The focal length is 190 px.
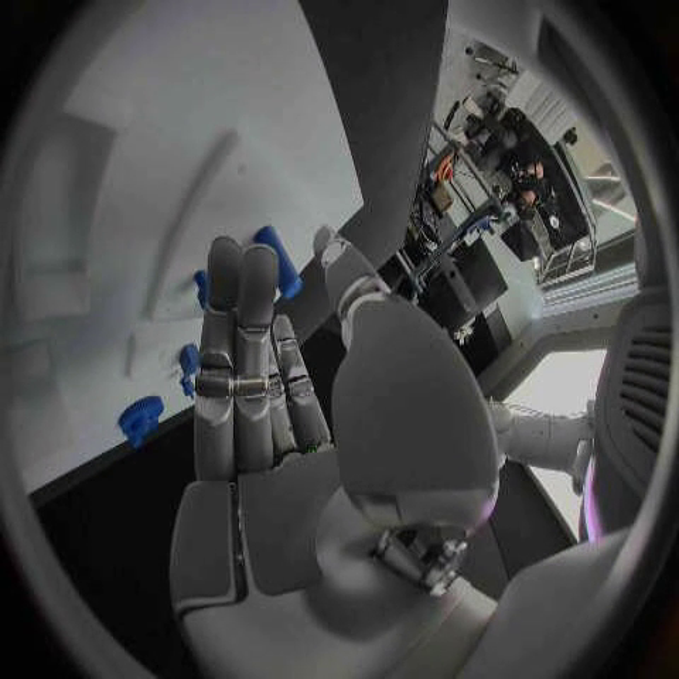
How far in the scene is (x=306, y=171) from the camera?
108mm

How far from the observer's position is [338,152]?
0.365ft

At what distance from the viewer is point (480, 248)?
32.89 inches

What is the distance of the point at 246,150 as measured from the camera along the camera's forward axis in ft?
0.223

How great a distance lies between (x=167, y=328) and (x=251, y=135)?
129 mm

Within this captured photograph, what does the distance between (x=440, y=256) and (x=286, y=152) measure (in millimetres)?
1077

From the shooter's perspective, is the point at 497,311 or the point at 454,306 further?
the point at 497,311

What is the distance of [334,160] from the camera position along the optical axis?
4.55 inches

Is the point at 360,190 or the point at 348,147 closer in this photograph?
the point at 348,147

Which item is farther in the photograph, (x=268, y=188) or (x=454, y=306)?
(x=454, y=306)

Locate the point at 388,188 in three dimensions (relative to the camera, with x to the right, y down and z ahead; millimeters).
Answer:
(69, -152, 207)

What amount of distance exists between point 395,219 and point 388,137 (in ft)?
0.675

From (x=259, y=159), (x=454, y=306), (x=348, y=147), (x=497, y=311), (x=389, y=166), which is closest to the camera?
(x=259, y=159)

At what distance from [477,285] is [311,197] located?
111.0cm

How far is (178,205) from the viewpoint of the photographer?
0.219 ft

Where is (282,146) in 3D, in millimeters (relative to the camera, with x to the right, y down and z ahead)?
(-28, -83, 81)

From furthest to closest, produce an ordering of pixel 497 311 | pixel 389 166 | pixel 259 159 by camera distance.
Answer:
pixel 497 311 → pixel 389 166 → pixel 259 159

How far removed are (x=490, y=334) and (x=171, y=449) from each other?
11.910 feet

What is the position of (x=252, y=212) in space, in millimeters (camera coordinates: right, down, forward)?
(-51, -63, 103)

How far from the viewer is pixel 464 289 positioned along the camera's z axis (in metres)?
0.888

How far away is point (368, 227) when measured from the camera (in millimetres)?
267

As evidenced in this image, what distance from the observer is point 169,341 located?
5.02 inches

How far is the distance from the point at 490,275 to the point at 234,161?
121.0 centimetres
